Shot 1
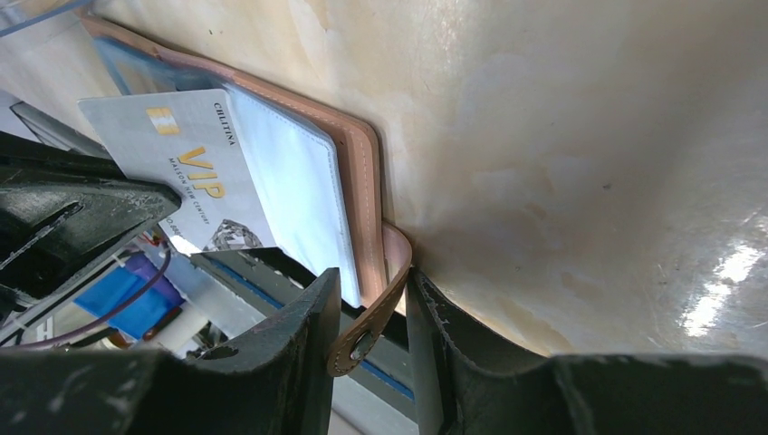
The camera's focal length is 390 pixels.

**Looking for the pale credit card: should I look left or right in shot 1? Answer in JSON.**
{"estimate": "left"}

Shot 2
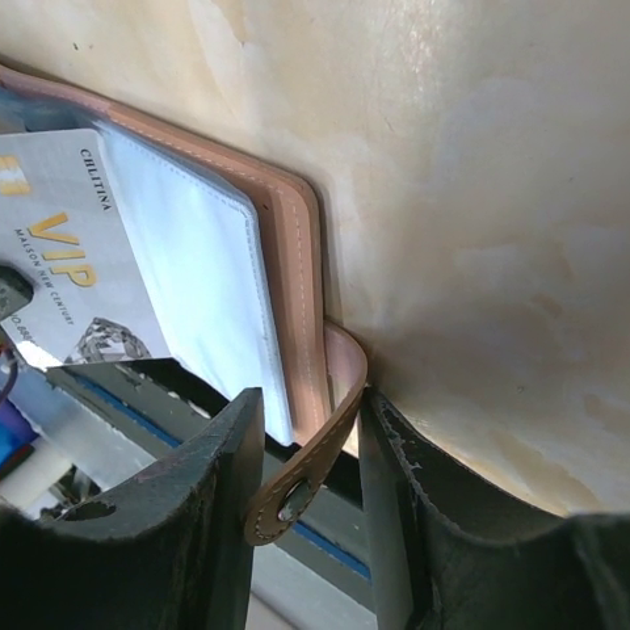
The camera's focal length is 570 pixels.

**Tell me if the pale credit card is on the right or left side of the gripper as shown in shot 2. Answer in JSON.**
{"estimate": "left"}

